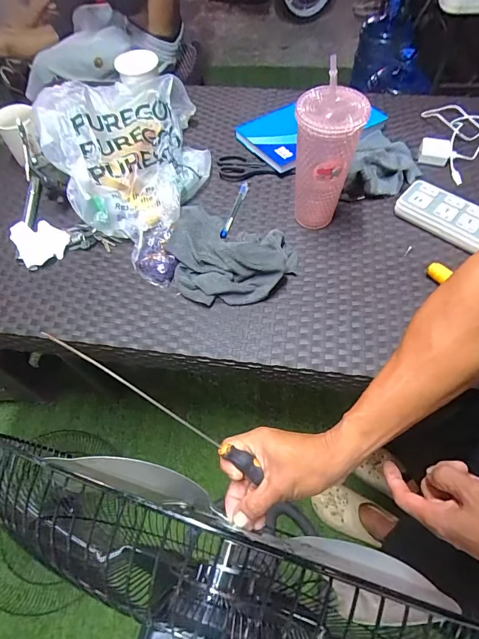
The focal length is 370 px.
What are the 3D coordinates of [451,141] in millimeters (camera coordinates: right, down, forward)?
(424, -355, 751)

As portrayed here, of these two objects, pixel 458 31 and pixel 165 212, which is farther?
pixel 458 31

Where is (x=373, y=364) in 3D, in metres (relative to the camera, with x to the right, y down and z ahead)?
(0.197, 0.067, 0.547)

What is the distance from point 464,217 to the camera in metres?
0.635

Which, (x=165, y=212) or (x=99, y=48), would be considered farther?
(x=99, y=48)

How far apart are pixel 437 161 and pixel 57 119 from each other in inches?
28.75

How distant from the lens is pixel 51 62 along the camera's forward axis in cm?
131.0

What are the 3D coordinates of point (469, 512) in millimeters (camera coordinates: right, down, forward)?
(189, 159, 306)

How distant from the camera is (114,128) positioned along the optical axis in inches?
27.90

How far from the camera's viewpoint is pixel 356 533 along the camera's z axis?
1.014 m

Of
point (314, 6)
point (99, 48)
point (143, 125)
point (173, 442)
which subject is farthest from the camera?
point (314, 6)

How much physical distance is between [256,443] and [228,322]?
0.847ft

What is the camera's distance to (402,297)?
1.986 feet

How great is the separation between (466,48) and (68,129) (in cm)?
139.6

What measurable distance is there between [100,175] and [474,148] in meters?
0.741

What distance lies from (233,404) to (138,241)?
0.748m

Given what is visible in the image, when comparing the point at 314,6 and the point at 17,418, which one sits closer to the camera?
the point at 17,418

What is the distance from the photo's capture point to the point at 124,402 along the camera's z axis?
4.110 ft

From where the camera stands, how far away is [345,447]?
1.123 ft

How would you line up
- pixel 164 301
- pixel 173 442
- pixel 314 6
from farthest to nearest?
pixel 314 6, pixel 173 442, pixel 164 301

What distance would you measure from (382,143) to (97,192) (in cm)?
58.5

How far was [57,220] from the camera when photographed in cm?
71.0

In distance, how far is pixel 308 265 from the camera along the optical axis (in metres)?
0.643
